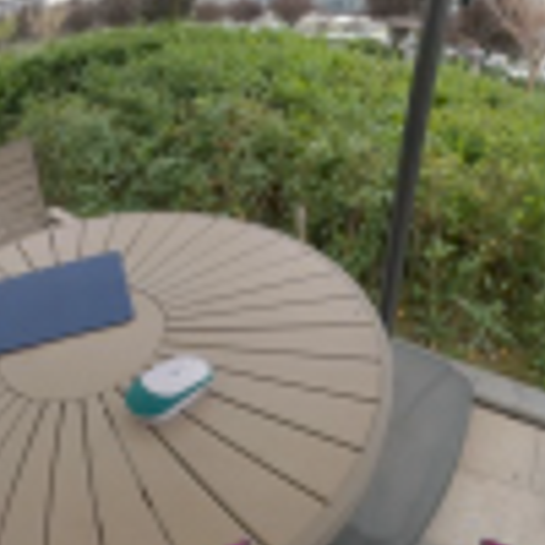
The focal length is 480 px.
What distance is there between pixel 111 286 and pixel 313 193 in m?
1.337

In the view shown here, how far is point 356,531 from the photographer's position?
97.0 cm

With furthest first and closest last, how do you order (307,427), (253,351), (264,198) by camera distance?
1. (264,198)
2. (253,351)
3. (307,427)

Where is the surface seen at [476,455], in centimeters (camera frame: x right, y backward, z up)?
(63.1, -131.0, -56.1)

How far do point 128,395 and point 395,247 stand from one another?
829mm

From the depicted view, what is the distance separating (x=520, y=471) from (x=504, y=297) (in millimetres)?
602

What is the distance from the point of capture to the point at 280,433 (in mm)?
435

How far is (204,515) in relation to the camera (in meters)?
0.356

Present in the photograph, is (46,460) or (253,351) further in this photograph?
(253,351)

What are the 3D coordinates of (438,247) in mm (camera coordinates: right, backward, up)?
(567, -1586, 98)

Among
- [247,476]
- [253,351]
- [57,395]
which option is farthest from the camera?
[253,351]

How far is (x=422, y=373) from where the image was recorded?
57.16 inches

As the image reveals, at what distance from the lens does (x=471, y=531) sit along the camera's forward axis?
1074 mm

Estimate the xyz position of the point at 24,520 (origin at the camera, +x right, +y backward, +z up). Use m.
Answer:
(-0.234, -0.338, -0.198)

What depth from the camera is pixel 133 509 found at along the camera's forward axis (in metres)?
0.358

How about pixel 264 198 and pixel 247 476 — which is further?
pixel 264 198

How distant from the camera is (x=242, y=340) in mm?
563

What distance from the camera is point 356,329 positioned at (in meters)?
0.586

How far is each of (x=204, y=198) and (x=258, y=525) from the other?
200.7cm

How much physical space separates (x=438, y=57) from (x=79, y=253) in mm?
790

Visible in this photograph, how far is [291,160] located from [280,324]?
4.737 feet

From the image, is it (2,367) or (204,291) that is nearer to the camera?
(2,367)

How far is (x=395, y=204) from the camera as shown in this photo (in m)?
1.078
